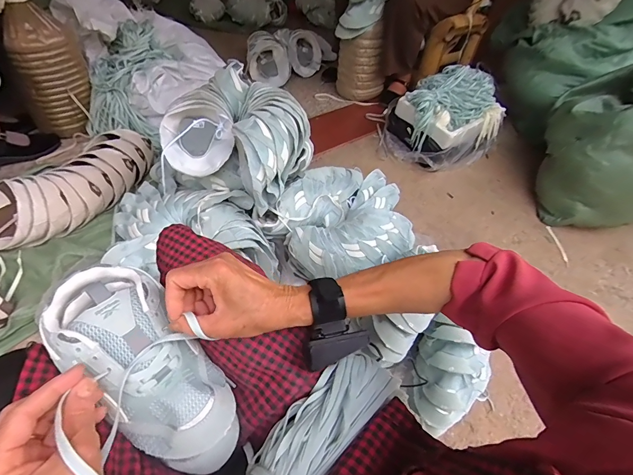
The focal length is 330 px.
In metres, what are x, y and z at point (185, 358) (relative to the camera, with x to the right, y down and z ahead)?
(-0.136, 0.126, 0.347)

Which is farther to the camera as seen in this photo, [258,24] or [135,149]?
[258,24]

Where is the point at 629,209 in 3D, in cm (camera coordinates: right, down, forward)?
(101.5, -9.2, 108.6)

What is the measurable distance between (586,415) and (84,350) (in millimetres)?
382

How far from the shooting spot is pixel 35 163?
1.022m

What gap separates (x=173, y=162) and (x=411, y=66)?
108.5cm

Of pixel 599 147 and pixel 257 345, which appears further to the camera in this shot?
pixel 599 147

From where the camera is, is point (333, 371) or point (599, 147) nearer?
point (333, 371)

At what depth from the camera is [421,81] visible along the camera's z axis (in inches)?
48.83

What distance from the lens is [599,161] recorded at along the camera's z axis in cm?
99.9

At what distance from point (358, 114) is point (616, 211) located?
3.107 ft

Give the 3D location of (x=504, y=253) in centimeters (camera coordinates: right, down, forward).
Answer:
(19.0, 1.6, 33.8)

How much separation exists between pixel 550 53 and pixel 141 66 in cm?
140.9

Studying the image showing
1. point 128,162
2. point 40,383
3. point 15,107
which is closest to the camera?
point 40,383

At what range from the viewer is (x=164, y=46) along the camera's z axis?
1.184 metres

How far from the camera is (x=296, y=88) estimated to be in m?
1.499

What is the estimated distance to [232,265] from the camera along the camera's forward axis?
329 millimetres

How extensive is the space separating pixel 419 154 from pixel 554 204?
0.477 m

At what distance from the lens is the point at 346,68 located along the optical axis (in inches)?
53.11

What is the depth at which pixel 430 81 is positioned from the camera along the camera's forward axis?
1217 millimetres

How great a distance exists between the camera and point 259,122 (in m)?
0.759

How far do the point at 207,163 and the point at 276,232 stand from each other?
0.235 m

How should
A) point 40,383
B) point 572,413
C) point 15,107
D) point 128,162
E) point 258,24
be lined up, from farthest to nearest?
1. point 258,24
2. point 15,107
3. point 128,162
4. point 40,383
5. point 572,413
